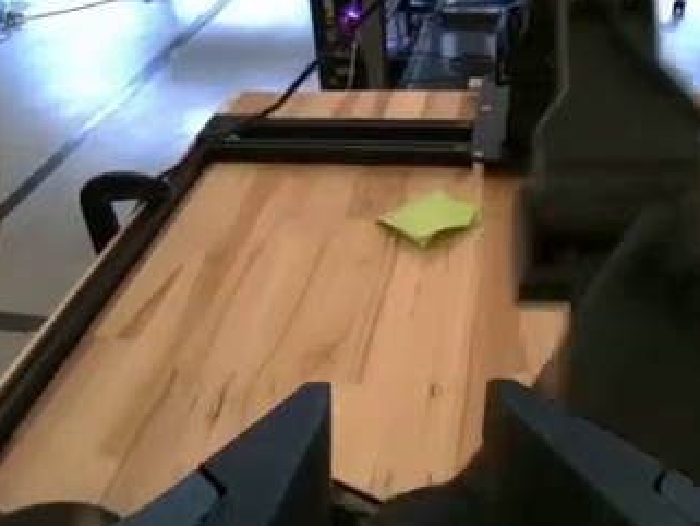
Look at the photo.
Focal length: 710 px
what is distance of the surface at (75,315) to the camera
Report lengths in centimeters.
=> Close to 60 centimeters.
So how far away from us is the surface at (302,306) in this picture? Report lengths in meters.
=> 0.60 meters from the camera.
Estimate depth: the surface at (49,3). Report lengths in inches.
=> The camera is 167 inches from the surface at (49,3).
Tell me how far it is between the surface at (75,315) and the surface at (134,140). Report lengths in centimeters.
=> Straight line: 235 centimeters.
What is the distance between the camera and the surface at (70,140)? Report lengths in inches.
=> Approximately 113 inches.
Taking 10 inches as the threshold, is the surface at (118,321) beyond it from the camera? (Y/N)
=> Y
